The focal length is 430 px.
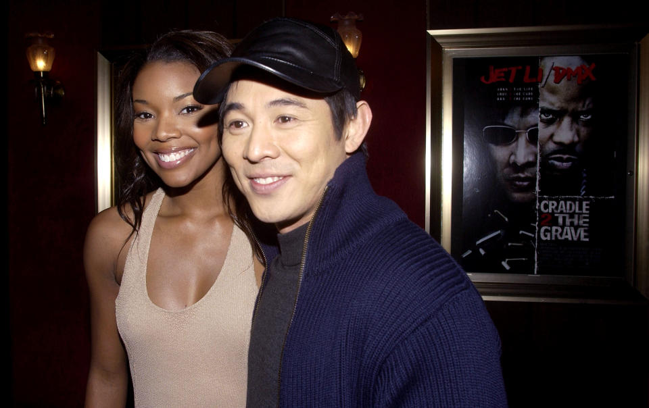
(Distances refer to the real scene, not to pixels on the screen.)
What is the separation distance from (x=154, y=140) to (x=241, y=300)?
61 cm

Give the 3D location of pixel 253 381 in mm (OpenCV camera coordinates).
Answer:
(-186, 468, 1139)

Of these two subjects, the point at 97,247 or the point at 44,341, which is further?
the point at 44,341

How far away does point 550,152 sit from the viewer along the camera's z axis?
2.70 m

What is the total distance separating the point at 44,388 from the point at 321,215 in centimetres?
366

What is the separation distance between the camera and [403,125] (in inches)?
112

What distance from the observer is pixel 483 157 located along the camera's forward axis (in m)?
2.77

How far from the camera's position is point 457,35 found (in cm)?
272

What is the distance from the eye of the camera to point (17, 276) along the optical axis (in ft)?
11.5

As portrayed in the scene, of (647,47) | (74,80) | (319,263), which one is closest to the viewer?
(319,263)

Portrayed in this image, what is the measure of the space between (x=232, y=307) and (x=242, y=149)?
0.63 metres

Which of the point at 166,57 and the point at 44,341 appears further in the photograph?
the point at 44,341

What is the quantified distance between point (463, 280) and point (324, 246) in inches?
12.2

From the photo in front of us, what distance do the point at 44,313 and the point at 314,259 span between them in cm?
339

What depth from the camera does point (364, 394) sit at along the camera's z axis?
0.82 m

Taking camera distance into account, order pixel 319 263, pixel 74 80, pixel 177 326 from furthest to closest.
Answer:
pixel 74 80, pixel 177 326, pixel 319 263

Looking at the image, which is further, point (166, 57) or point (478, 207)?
point (478, 207)

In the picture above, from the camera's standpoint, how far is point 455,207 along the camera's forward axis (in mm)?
2814

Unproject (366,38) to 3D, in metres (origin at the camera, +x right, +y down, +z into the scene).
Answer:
(0.28, -1.09, 2.85)

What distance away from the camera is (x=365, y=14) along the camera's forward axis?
286cm

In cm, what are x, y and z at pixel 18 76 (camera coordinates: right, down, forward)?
(-238, -99, 337)

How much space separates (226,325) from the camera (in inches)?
55.0

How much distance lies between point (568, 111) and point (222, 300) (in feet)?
7.86
